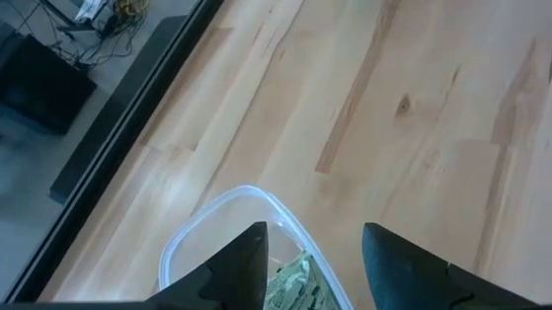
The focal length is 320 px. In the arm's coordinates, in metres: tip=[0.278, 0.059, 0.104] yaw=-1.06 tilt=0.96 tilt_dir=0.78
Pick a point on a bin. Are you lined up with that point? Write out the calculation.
Bin: pixel (191, 242)
Spot straight below the gripper: (365, 297)
Gap right in the image ≈ -0.137 m
Gap up in the image ≈ 0.055 m
Image right, in the arm's axes = (cos(yaw), sin(yaw)) = (cos(-1.06), sin(-1.06)) = (0.489, -0.872)
Image up, in the arm's axes = (-sin(yaw), cos(yaw)) = (0.872, 0.489)
Move = gap right * image right + gap up * image up = -0.137 * (0.489, -0.872) + 0.055 * (0.872, 0.489) = (-0.019, 0.146) m
New position = tip + move = (0.278, 0.059) + (-0.019, 0.146) = (0.259, 0.205) m
Distance to move = sqrt((-0.019)^2 + 0.146^2) = 0.147 m
Lined up (within 0.02 m)? 0.147 >= 0.02, so no
